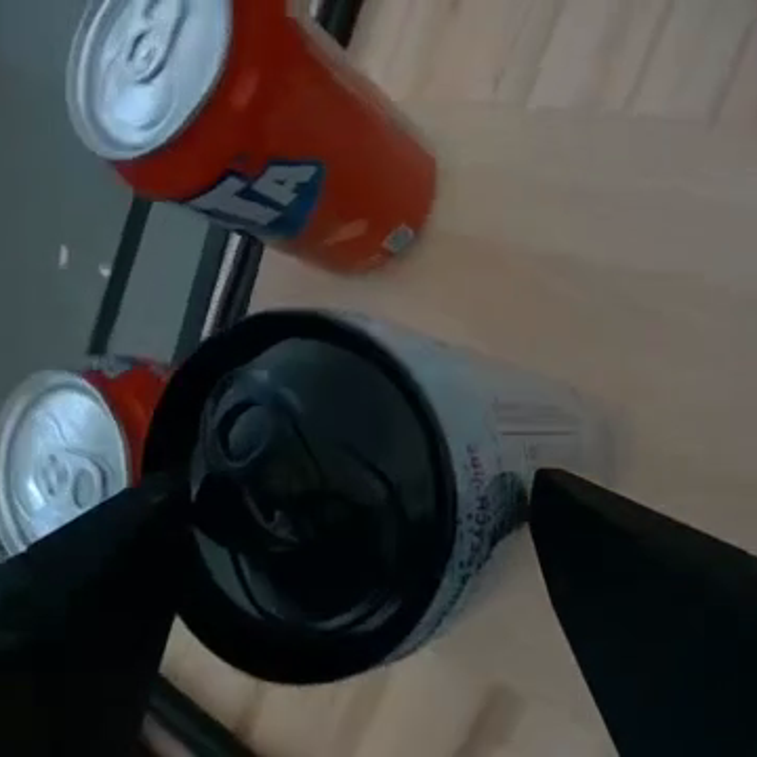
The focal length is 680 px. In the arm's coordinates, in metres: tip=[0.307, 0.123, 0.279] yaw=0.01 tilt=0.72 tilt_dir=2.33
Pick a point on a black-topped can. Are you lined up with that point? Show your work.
Black-topped can: at (358, 440)
Where the gripper would land if lowered straight down: (368, 502)
Offset right in the picture ≈ 0.007 m
Offset up in the picture ≈ 0.009 m
Picture right, in the arm's axes = (cos(yaw), sin(yaw)) = (cos(0.01), sin(0.01)) = (1.000, 0.010)
Picture up, in the arm's axes = (-sin(yaw), cos(yaw)) = (-0.010, 1.000)
Move = offset right * picture right + offset up * picture up = 0.007 * (1.000, 0.010) + 0.009 * (-0.010, 1.000) = (0.007, 0.009) m
New position = tip + move = (0.307, 0.123) + (0.007, 0.009) = (0.314, 0.132) m
Distance to move = sqrt(0.007^2 + 0.009^2) = 0.011 m
Lined up (within 0.02 m)? 0.011 < 0.02, so yes
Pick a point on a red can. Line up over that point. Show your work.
Red can: at (74, 419)
Where the gripper would land if lowered straight down: (368, 502)
Offset right in the picture ≈ -0.092 m
Offset up in the picture ≈ 0.021 m
Picture right, in the arm's axes = (cos(yaw), sin(yaw)) = (cos(0.01), sin(0.01)) = (1.000, 0.010)
Picture up, in the arm's axes = (-sin(yaw), cos(yaw)) = (-0.010, 1.000)
Move = offset right * picture right + offset up * picture up = -0.092 * (1.000, 0.010) + 0.021 * (-0.010, 1.000) = (-0.092, 0.020) m
New position = tip + move = (0.307, 0.123) + (-0.092, 0.020) = (0.215, 0.143) m
Distance to move = sqrt((-0.092)^2 + 0.020^2) = 0.094 m
Lined up before moving (within 0.02 m)? 0.094 >= 0.02, so no
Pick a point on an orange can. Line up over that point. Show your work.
Orange can: at (242, 125)
Where the gripper would land if lowered straight down: (368, 502)
Offset right in the picture ≈ -0.043 m
Offset up in the picture ≈ 0.089 m
Picture right, in the arm's axes = (cos(yaw), sin(yaw)) = (cos(0.01), sin(0.01)) = (1.000, 0.010)
Picture up, in the arm's axes = (-sin(yaw), cos(yaw)) = (-0.010, 1.000)
Move = offset right * picture right + offset up * picture up = -0.043 * (1.000, 0.010) + 0.089 * (-0.010, 1.000) = (-0.044, 0.089) m
New position = tip + move = (0.307, 0.123) + (-0.044, 0.089) = (0.263, 0.212) m
Distance to move = sqrt((-0.044)^2 + 0.089^2) = 0.099 m
Lined up before moving (within 0.02 m)? 0.099 >= 0.02, so no
